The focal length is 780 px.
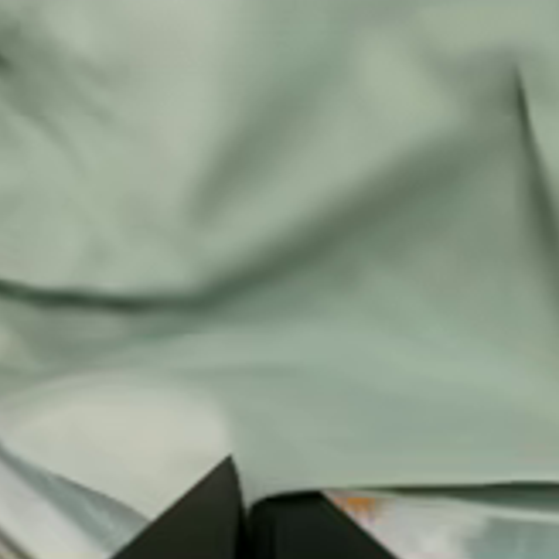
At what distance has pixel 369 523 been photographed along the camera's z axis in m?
0.330

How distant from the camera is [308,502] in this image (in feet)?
0.515

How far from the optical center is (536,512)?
28.7 cm

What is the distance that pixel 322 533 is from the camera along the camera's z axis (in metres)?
0.141

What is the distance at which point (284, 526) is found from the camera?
14.6 centimetres

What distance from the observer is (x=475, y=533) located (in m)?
0.303
